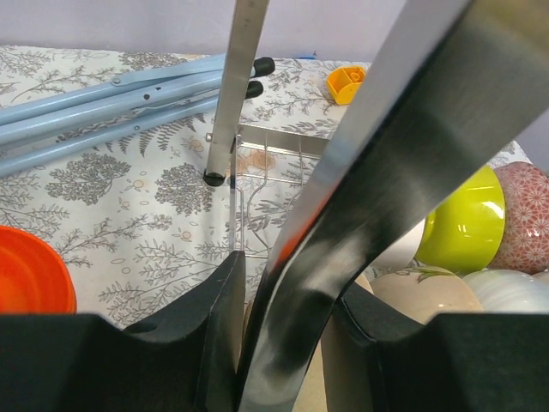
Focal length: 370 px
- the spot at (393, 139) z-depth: 2.2 inches
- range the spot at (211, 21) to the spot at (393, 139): 18.7 inches
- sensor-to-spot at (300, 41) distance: 21.1 inches
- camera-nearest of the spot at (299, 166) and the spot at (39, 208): the spot at (39, 208)
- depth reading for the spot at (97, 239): 13.0 inches
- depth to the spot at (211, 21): 18.3 inches
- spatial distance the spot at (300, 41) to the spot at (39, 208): 15.8 inches
